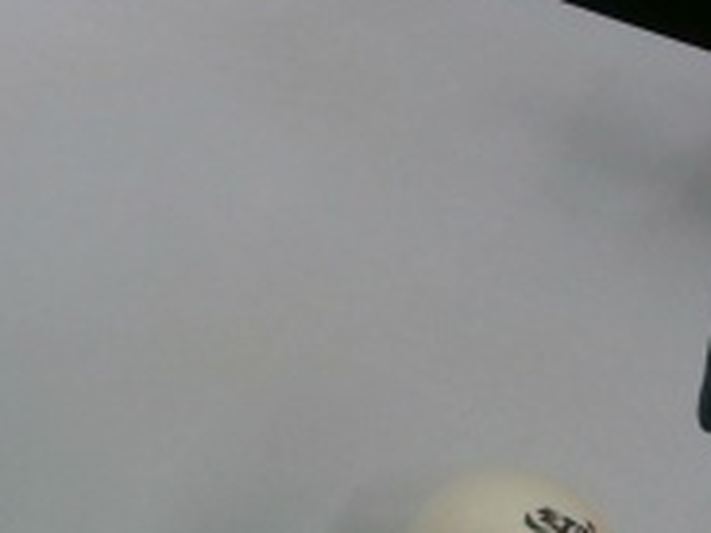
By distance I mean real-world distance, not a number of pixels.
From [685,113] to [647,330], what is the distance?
0.19 meters

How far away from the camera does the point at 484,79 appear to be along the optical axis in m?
0.42

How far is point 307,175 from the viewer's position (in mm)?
308

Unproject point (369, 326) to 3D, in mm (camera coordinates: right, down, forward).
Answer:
(3, 17, 250)

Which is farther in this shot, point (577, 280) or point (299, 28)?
point (299, 28)

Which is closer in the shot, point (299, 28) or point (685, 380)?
point (685, 380)

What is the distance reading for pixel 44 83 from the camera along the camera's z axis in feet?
1.03

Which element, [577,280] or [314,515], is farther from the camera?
[577,280]

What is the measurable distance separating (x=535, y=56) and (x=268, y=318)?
279mm

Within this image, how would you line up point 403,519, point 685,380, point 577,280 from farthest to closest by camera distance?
point 577,280 → point 685,380 → point 403,519

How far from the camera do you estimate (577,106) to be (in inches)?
16.43

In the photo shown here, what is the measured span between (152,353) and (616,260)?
0.17 m

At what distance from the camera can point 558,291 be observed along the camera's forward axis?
0.29 metres

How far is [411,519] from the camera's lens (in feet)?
0.66

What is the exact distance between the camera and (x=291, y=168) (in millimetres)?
310

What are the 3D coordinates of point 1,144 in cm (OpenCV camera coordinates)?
(-12.2, -4.2, 27.3)

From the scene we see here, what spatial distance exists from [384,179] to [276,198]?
49mm

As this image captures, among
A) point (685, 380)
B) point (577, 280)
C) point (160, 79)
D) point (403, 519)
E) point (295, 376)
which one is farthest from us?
point (160, 79)

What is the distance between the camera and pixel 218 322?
9.21 inches

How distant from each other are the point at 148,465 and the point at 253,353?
48 mm

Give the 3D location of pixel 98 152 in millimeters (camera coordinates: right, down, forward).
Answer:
(-91, -40, 286)

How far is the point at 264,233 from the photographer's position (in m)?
0.27
